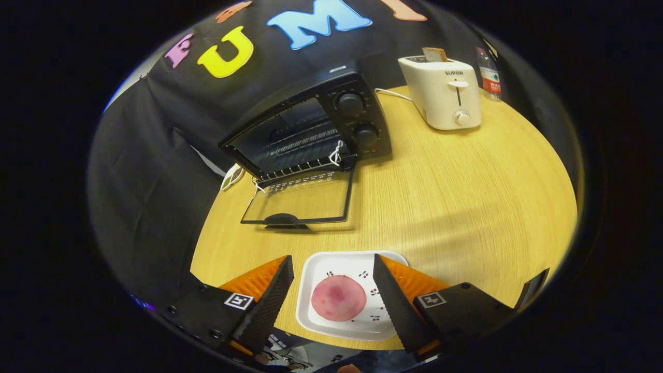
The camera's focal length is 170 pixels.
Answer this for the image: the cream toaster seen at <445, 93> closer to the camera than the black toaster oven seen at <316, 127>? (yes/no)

yes

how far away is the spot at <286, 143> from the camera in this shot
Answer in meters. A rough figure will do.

0.46

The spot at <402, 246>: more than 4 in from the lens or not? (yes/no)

yes

